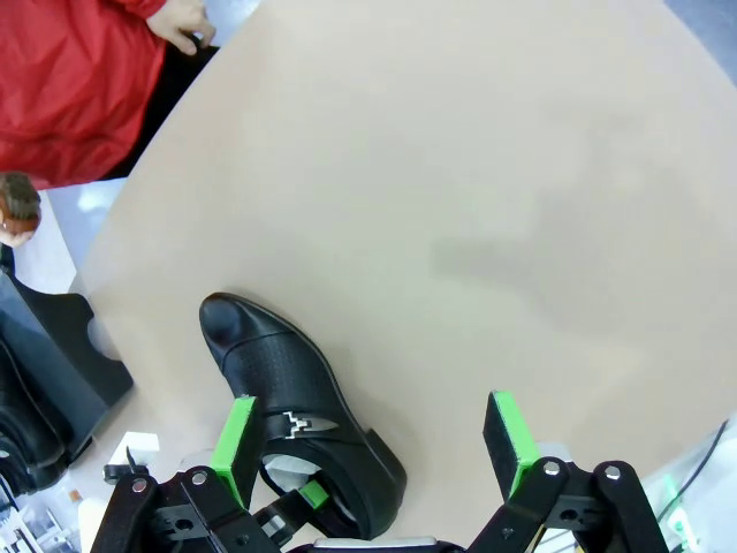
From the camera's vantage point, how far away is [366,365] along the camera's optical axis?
1.230ft

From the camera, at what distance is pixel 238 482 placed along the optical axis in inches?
4.02

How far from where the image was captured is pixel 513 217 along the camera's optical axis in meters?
0.310

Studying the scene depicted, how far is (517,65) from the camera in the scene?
28.6 cm

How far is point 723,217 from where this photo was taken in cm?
24.3

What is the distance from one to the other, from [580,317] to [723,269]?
13.5 cm

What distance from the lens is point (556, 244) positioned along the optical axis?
11.84 inches

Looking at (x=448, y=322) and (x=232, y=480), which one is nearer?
(x=232, y=480)

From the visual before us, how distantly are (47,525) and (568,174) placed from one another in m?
3.435

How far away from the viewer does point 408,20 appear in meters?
0.309

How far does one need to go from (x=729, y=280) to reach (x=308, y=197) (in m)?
0.377

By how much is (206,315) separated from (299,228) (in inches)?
5.12

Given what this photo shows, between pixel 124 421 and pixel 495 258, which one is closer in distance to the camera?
pixel 495 258

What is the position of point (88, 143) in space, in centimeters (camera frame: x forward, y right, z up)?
(54.3, -45.5, 22.9)

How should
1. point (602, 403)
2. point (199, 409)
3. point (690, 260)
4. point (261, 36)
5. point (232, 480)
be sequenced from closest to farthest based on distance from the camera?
1. point (232, 480)
2. point (690, 260)
3. point (602, 403)
4. point (261, 36)
5. point (199, 409)

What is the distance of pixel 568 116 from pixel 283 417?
32.9 centimetres

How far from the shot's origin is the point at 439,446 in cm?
36.2

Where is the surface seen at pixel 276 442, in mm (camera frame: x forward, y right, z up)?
(311, -73, -126)

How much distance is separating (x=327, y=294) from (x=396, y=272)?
6.9cm

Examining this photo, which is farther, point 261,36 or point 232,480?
point 261,36

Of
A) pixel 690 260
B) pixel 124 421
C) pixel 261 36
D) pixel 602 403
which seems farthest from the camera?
pixel 124 421

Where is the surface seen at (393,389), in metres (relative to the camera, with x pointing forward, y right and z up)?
(0.369, 0.022, -0.095)

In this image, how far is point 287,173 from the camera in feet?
1.222
